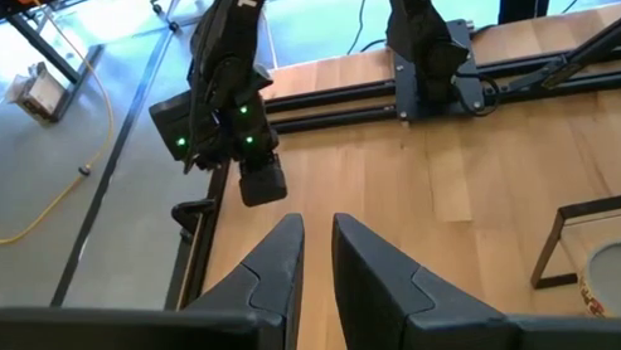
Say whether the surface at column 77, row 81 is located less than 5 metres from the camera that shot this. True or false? true
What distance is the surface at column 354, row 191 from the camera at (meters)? 0.626
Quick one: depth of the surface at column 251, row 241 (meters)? 0.628
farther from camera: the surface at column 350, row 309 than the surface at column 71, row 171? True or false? false
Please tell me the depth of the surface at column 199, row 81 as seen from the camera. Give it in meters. 0.445
